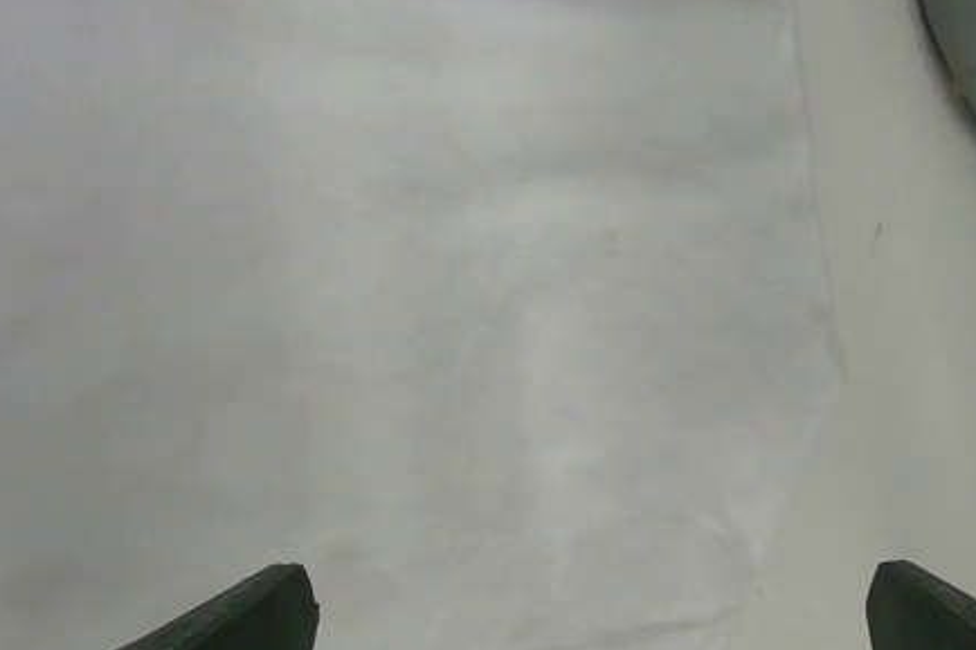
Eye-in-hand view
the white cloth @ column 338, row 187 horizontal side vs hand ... left
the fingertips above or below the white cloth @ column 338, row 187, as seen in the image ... below
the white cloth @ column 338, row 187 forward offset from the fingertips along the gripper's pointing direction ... 6.3 in
